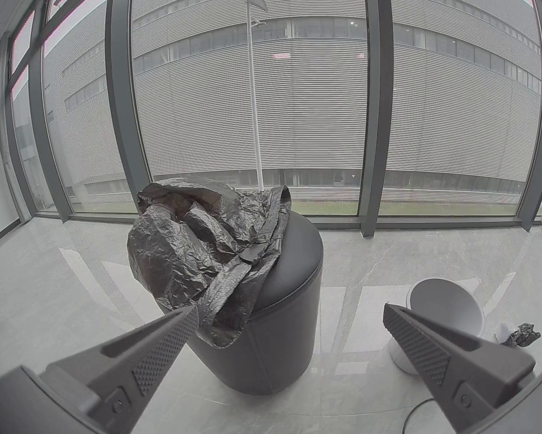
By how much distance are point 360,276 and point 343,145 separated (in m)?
0.43

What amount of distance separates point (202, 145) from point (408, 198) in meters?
0.84

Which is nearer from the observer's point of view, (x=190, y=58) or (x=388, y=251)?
(x=388, y=251)

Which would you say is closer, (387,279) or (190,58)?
(387,279)

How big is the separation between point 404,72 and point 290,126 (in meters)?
0.45

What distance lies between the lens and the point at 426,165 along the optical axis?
555 mm

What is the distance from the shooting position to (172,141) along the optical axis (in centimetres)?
81.2

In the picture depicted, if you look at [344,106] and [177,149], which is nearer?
[344,106]

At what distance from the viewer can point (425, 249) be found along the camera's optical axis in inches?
19.33

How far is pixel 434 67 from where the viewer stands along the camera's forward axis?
1.347 ft

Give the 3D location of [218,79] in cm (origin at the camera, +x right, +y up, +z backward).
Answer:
(-23.6, 57.9, -71.3)

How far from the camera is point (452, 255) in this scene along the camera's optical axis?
17.53 inches

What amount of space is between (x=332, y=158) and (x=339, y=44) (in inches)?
16.65

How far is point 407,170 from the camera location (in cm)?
58.9

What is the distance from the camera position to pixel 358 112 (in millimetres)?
574

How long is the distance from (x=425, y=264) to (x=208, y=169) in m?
0.80

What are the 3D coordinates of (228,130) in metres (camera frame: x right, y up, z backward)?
(-0.177, 0.348, -0.751)

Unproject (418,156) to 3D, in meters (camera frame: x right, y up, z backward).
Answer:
(0.513, 0.210, -0.551)

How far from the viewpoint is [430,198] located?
62.2 cm

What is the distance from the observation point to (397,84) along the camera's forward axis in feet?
1.62

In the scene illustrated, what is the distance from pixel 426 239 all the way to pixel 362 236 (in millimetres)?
225
